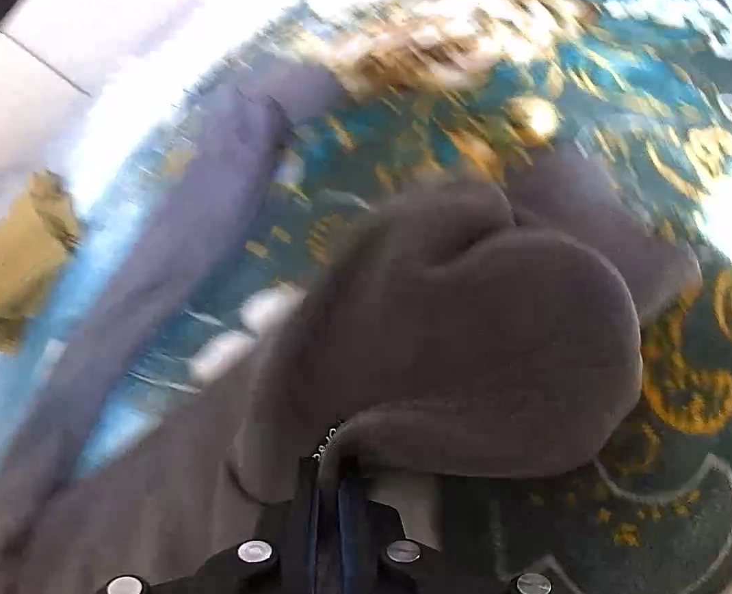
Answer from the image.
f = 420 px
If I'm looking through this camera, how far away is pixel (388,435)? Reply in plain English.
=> Depth: 115 millimetres.
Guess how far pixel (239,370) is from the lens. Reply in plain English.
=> I'd say 212 millimetres.
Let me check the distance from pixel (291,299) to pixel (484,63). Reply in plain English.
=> About 197 millimetres.
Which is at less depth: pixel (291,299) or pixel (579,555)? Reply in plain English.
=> I'd say pixel (579,555).
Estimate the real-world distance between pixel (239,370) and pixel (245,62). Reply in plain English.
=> Just about 433 millimetres.
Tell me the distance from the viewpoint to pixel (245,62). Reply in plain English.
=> That's 462 millimetres.
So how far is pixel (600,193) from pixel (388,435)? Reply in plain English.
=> Straight line: 137 millimetres.
